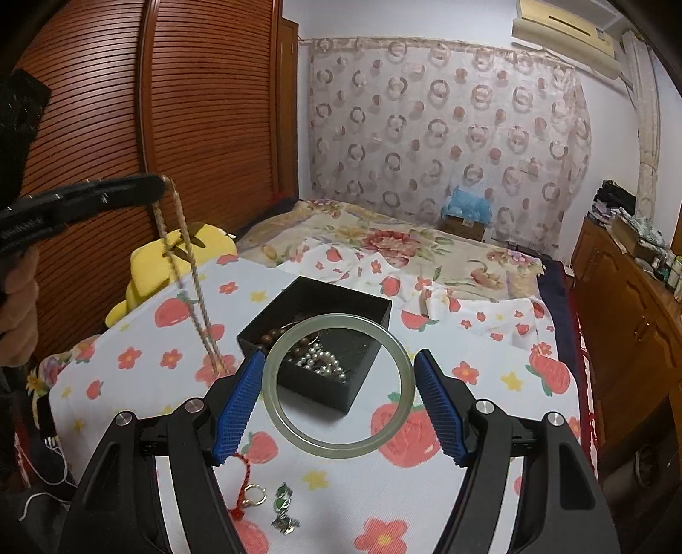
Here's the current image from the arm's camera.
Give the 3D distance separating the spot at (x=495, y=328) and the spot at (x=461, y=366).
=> 48.0 cm
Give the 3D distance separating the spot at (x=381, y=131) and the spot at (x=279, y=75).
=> 103.0 cm
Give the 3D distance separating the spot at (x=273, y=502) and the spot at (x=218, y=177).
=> 114.9 cm
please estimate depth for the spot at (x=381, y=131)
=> 179.8 cm
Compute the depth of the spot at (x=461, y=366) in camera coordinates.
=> 28.8 cm
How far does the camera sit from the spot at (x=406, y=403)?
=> 10.7 cm
